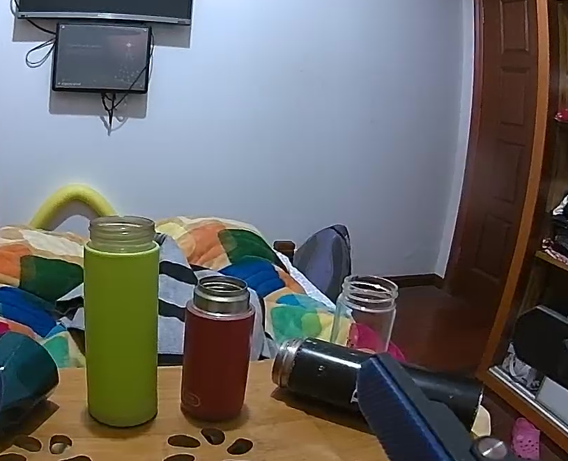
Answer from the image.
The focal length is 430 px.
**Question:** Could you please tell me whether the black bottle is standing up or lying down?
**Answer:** Lying on its side

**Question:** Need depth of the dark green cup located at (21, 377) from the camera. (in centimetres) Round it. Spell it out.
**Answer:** twenty-eight centimetres

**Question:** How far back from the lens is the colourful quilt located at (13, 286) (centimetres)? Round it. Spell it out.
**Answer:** seventy-two centimetres

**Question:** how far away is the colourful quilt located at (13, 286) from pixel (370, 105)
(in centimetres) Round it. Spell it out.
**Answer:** one hundred ninety-two centimetres

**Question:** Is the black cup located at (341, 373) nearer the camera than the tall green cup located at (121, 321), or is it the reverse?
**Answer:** the tall green cup

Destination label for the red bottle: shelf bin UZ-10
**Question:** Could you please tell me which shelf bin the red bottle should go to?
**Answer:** The red bottle should go to shelf bin UZ-10.

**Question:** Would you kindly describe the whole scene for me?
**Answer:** Several drink containers are arranged on a wooden table in the foreground. Behind it is a bed with a colourful patchwork cover against a pale wall, with screens mounted at the upper left. A brown door and wooden shelves are on the right.

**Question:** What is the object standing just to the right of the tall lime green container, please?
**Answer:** A red bottle with a metal rim

